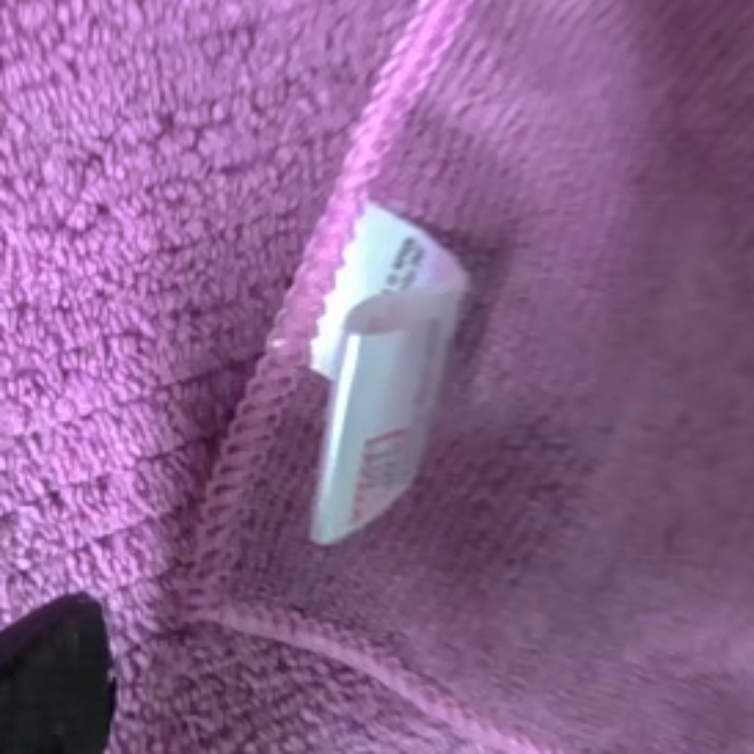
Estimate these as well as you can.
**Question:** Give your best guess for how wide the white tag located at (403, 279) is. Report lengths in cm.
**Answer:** approximately 1.7cm

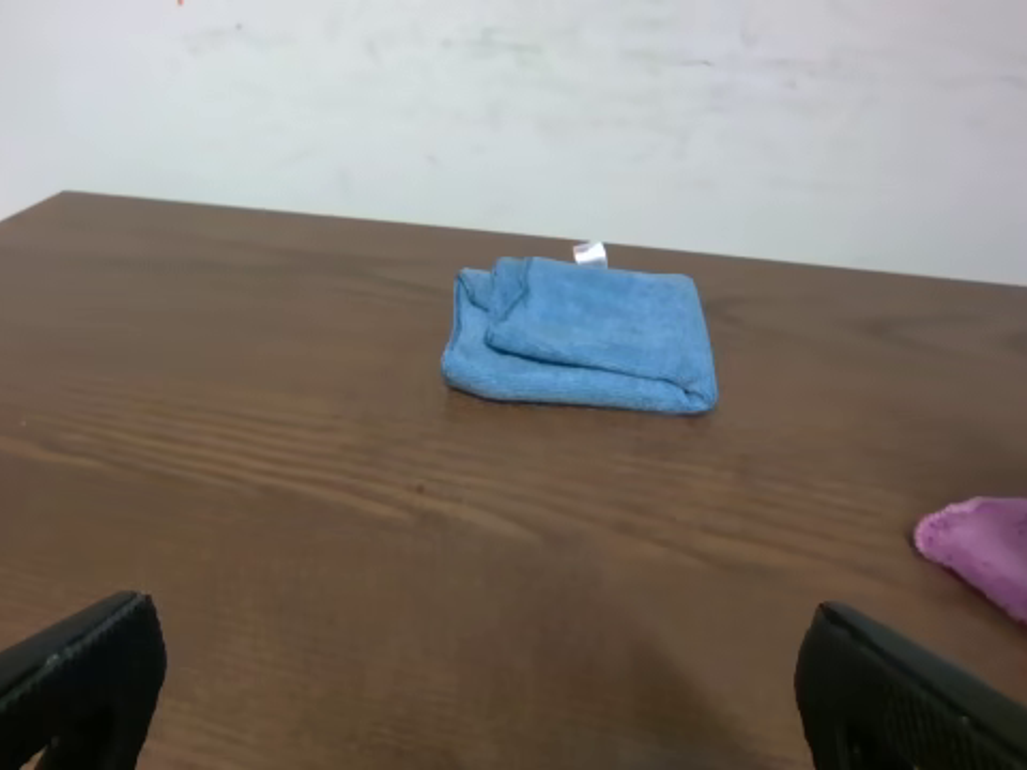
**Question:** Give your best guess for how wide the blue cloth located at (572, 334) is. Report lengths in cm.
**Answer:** approximately 15.5cm

